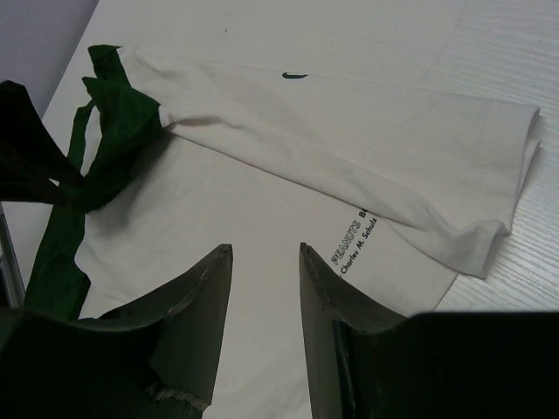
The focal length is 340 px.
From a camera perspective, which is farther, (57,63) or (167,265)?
(57,63)

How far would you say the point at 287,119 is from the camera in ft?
1.055

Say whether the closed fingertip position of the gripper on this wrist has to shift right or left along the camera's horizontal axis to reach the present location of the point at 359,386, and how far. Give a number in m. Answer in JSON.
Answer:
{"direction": "right", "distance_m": 0.019}

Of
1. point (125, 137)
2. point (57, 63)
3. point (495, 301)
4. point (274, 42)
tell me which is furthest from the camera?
point (57, 63)

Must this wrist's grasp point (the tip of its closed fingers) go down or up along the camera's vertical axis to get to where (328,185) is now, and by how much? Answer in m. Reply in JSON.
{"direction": "up", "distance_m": 0.040}

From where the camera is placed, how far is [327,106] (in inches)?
11.71

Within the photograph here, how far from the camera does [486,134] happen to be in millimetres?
209

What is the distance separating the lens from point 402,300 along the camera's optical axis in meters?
0.228

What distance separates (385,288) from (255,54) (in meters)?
0.290

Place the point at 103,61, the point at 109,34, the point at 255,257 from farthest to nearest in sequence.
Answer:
the point at 109,34 → the point at 103,61 → the point at 255,257

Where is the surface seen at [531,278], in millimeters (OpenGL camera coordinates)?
(142, -36, -190)

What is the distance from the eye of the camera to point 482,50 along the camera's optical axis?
0.778 feet

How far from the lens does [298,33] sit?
1.145 ft

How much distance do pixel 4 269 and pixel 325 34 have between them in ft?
2.420

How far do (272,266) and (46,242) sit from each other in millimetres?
485

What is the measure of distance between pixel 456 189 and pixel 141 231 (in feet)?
1.151

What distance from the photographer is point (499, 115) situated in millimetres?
205

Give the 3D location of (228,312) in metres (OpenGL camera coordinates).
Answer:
(-0.047, -0.089, -0.312)

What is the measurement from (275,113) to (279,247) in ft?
0.434

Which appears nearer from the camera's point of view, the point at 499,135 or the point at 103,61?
the point at 499,135

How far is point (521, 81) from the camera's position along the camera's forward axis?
0.218 meters

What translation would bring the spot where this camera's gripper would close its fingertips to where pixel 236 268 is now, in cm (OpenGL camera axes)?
(-3.4, -3.3, -17.0)

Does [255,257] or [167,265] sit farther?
[167,265]

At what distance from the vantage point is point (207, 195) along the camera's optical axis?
0.367 metres

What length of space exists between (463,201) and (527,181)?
3.6 centimetres

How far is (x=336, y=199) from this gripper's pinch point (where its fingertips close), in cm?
13.9

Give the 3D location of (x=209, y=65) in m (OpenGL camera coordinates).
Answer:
(-0.087, 0.185, -0.419)
